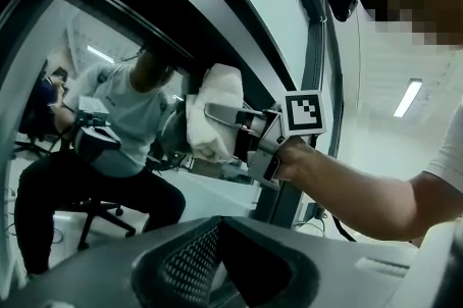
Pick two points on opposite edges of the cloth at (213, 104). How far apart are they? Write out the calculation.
Actual span: about 16.9 cm
Edges: (204, 158), (221, 65)
Span in the image = sqrt((221 - 204)^2 + (158 - 65)^2) = 95 px
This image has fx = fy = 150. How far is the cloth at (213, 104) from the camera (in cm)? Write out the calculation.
Distance from the camera = focal length * actual span / span in the image = 150 * 16.9 / 95 = 26.7 cm
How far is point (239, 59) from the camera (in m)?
0.238
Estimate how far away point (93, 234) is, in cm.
77.8
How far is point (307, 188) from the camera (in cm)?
23.5
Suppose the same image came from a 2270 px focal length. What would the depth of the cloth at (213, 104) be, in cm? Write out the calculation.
Distance from the camera = focal length * actual span / span in the image = 2270 * 16.9 / 95 = 403.8 cm
